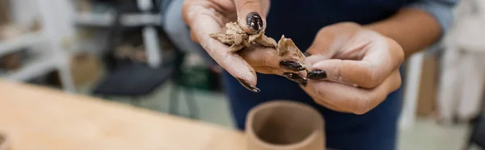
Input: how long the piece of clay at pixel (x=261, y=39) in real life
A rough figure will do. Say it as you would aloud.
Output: four inches
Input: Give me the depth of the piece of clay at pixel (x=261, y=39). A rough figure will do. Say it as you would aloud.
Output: twenty inches
